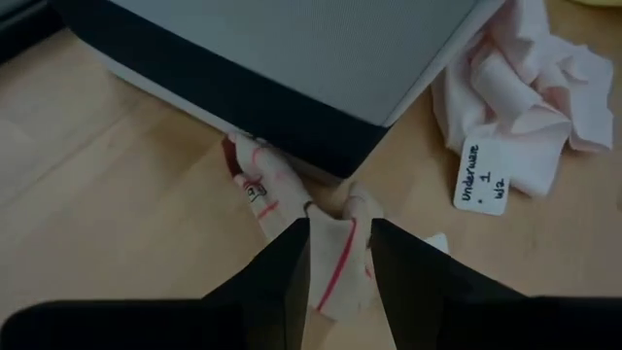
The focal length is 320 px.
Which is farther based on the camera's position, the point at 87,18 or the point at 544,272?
the point at 544,272

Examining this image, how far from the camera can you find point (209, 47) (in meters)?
0.137

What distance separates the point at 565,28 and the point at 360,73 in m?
0.332

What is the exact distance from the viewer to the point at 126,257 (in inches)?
7.31

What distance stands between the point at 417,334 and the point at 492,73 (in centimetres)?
22.1

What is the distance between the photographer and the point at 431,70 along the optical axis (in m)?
0.095

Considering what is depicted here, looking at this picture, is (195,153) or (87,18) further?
(195,153)

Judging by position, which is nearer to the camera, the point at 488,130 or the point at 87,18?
the point at 87,18

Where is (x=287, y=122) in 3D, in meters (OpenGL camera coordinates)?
(-0.013, 0.029, -0.161)

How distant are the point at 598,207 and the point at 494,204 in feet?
0.272

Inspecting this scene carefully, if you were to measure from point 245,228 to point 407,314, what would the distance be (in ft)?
0.462

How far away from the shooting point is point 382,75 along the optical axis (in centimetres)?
10.4

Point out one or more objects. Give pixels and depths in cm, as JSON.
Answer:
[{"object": "sock", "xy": [282, 190], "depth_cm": 18.6}]

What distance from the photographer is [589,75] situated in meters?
0.246

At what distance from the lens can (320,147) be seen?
6.53 inches

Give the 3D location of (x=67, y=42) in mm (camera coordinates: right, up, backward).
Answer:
(-199, 110, -251)

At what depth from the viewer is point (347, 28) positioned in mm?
95

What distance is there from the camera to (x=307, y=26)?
102mm
